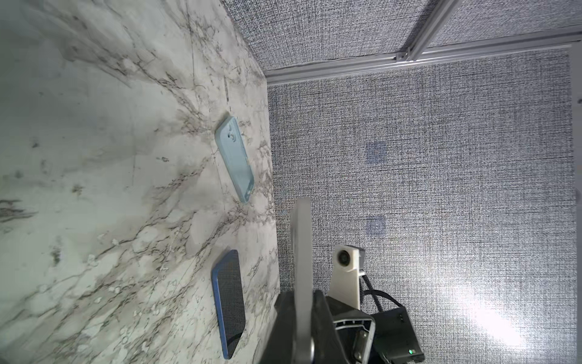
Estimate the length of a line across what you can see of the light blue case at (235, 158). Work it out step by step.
Physical size ≈ 15.8 cm
Edge pixels: (223, 121), (248, 200)
Size in pixels = sqrt((248 - 223)^2 + (200 - 121)^2) = 83 px
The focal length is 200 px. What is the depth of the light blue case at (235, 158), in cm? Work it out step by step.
Depth = focal length * physical size / size in pixels = 200 * 15.8 / 83 = 38.1 cm
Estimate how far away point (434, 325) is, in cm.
68.9
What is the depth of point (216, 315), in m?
0.30
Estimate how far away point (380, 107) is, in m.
0.67
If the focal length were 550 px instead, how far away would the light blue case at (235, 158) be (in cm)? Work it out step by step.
Depth = focal length * physical size / size in pixels = 550 * 15.8 / 83 = 104.7 cm
